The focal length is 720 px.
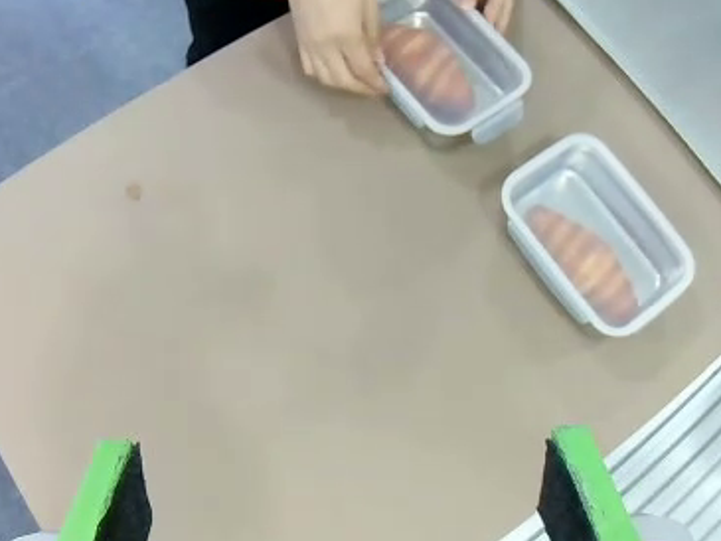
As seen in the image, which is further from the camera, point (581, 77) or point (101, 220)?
point (581, 77)

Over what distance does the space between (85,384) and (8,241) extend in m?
0.183

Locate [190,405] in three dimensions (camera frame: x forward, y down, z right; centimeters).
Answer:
(66.4, 13.0, -16.2)

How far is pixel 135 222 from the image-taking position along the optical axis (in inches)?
28.05

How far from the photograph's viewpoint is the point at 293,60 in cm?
77.7

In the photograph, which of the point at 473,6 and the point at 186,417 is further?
the point at 473,6

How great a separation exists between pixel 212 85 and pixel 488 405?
17.70 inches

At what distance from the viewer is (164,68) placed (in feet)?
5.880

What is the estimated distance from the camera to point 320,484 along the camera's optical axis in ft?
2.122

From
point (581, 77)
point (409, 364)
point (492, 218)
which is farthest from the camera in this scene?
point (581, 77)

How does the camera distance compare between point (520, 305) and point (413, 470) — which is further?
point (520, 305)

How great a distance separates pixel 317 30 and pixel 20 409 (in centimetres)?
47.6

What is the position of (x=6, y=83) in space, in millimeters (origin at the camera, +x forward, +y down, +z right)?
(1771, -513, -977)

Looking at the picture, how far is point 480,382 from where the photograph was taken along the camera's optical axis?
2.228 ft

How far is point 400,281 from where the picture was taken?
0.706 metres

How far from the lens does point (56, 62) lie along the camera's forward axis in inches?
70.63

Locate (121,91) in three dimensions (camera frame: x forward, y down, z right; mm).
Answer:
(1768, -467, -626)

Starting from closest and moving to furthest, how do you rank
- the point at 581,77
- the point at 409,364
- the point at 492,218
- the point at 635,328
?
the point at 635,328, the point at 409,364, the point at 492,218, the point at 581,77

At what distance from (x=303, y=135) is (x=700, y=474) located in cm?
61.9

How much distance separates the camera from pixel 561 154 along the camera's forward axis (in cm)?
69.9

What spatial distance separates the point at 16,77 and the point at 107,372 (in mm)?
1455

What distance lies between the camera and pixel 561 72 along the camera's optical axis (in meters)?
0.785

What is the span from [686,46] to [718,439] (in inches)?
19.29
